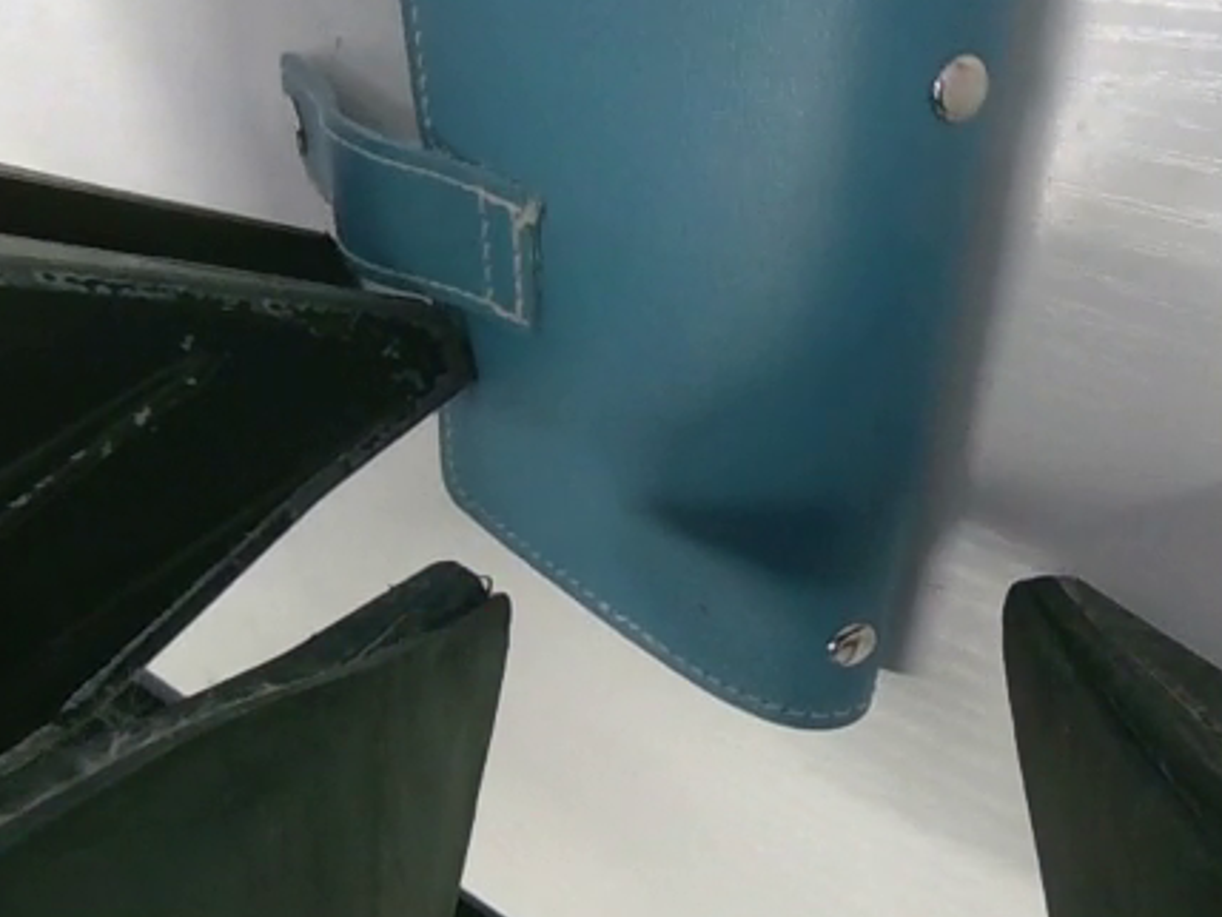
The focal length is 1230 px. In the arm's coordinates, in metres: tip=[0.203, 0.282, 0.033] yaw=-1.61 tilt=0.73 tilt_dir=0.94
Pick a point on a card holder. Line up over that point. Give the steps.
Card holder: pixel (707, 24)
Spot straight below the gripper: (804, 556)
Gap right in the picture ≈ -0.012 m
Gap up in the picture ≈ 0.065 m
Picture right, in the arm's axes = (cos(yaw), sin(yaw)) = (cos(-1.61), sin(-1.61)) = (-0.039, -0.999)
Picture up, in the arm's axes = (-sin(yaw), cos(yaw)) = (0.999, -0.039)
Move = gap right × picture right + gap up × picture up = -0.012 × (-0.039, -0.999) + 0.065 × (0.999, -0.039) = (0.065, 0.009) m
Goal = tip + move = (0.203, 0.282) + (0.065, 0.009) = (0.268, 0.291) m
Length of the move = √(0.065² + 0.009²) = 0.066 m
Lined up to begin with (within 0.02 m)? 0.066 ≥ 0.02, so no
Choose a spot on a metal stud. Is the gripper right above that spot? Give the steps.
Metal stud: pixel (961, 89)
Spot straight below the gripper: (804, 556)
Gap right in the picture ≈ 0.015 m
Gap up in the picture ≈ 0.060 m
Picture right, in the arm's axes = (cos(yaw), sin(yaw)) = (cos(-1.61), sin(-1.61)) = (-0.039, -0.999)
Picture up, in the arm's axes = (-sin(yaw), cos(yaw)) = (0.999, -0.039)
Move = gap right × picture right + gap up × picture up = 0.015 × (-0.039, -0.999) + 0.060 × (0.999, -0.039) = (0.059, -0.017) m
Goal = tip + move = (0.203, 0.282) + (0.059, -0.017) = (0.262, 0.265) m
Length of the move = √(0.059² + (-0.017)²) = 0.061 m
Lined up (within 0.02 m)? 0.061 ≥ 0.02, so no
